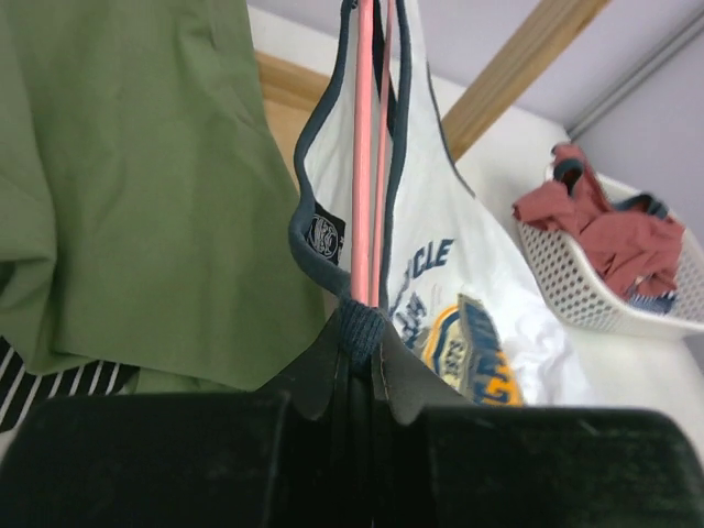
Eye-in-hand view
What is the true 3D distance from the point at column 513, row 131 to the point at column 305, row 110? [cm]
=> Around 45.0 centimeters.
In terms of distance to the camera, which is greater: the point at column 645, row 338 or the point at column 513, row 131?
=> The point at column 513, row 131.
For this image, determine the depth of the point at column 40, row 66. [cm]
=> Around 23.1 centimeters.
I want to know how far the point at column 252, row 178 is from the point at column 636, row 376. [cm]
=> Around 56.7 centimeters.
